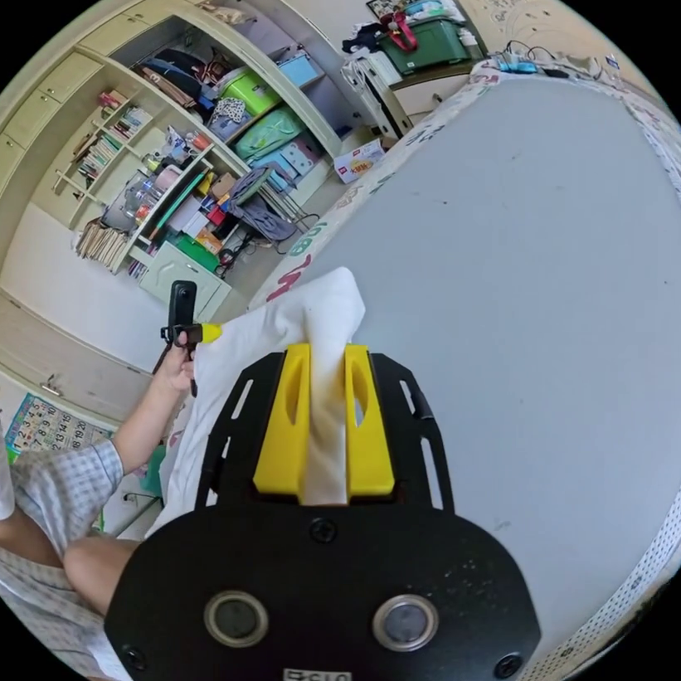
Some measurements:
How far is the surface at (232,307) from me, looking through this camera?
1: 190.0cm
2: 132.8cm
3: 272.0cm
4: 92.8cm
1: 190.0cm
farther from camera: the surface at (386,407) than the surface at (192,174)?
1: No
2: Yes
1: No
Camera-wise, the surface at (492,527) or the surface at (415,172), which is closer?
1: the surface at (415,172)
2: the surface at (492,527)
2: the surface at (492,527)
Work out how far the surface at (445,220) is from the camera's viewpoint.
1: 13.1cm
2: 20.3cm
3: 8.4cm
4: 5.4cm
2: 20.3cm
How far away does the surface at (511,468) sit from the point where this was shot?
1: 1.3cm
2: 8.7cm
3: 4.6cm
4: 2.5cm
2: 8.7cm
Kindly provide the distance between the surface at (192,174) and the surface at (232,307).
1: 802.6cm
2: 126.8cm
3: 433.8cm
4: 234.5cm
2: 126.8cm
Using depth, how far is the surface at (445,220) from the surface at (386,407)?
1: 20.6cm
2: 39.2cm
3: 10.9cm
1: 20.6cm
